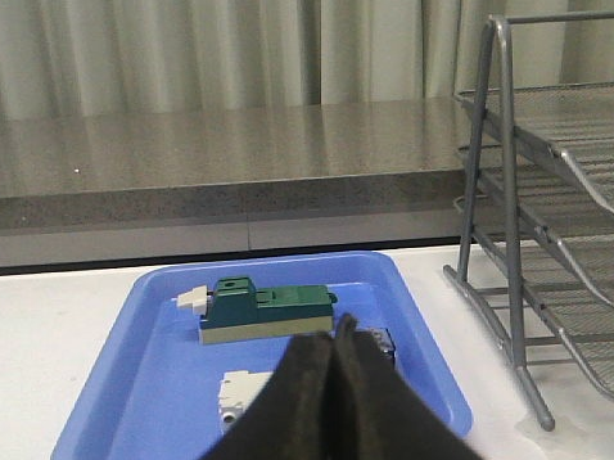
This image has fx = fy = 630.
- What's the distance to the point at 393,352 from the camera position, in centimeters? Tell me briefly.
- About 48.2 cm from the camera.
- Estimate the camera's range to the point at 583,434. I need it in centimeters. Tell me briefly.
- The point at 583,434 sits about 41.6 cm away.
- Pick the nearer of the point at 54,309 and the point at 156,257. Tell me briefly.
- The closer one is the point at 54,309.
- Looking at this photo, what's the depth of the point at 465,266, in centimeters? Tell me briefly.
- Approximately 60.8 cm.
